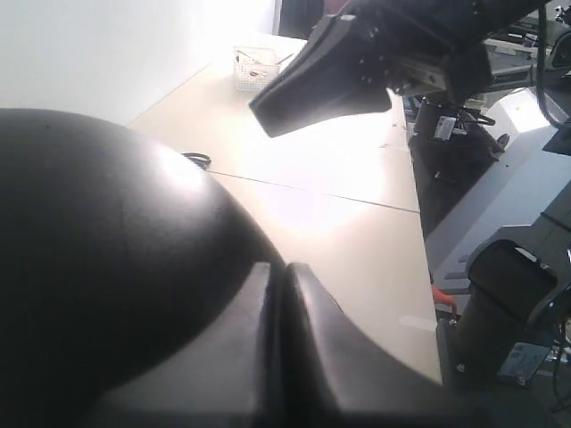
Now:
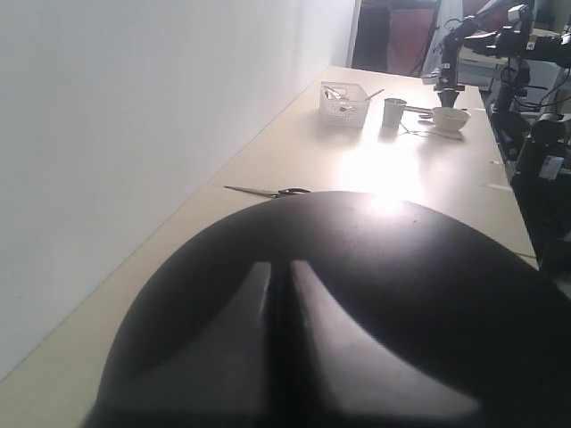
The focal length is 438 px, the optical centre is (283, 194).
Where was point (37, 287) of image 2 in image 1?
out of view
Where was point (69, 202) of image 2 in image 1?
out of view
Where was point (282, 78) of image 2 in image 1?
[188, 41]
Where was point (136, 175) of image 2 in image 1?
out of view
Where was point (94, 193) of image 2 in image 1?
out of view
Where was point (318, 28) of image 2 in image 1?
out of view
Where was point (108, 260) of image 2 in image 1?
out of view
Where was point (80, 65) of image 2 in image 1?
out of view
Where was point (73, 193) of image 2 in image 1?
out of view
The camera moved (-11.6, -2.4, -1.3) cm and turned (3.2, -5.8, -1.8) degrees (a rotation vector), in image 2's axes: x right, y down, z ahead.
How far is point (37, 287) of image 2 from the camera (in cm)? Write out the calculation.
In image 1: out of view, so can't triangulate
Depth by eye: about 51.9 cm
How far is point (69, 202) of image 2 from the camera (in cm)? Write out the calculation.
In image 1: out of view, so can't triangulate
Depth by eye: about 53.4 cm
